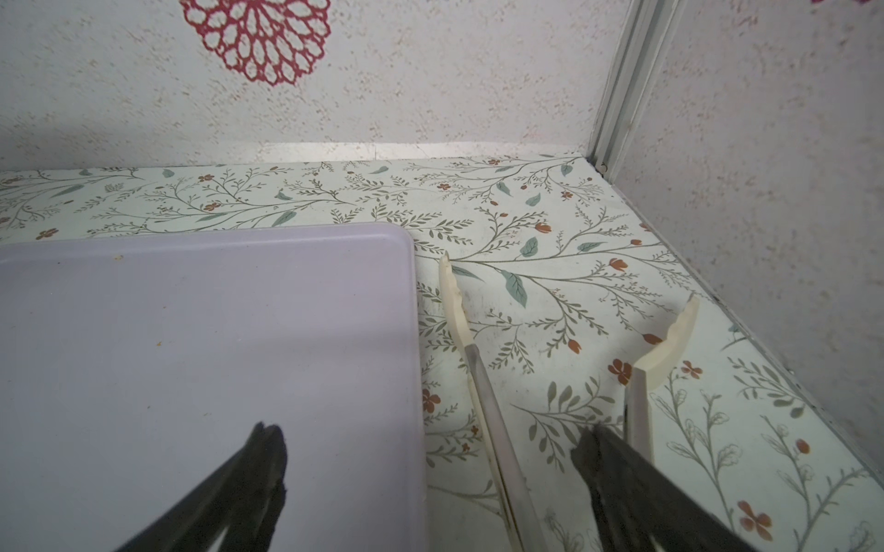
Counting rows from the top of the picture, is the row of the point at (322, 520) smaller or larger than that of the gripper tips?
Larger
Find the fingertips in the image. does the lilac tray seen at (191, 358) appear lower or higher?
Higher
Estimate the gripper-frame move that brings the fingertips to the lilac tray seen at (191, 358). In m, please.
Left by 0.162 m, down by 0.054 m, forward by 0.098 m
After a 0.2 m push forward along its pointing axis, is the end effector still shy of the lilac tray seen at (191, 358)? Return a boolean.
False
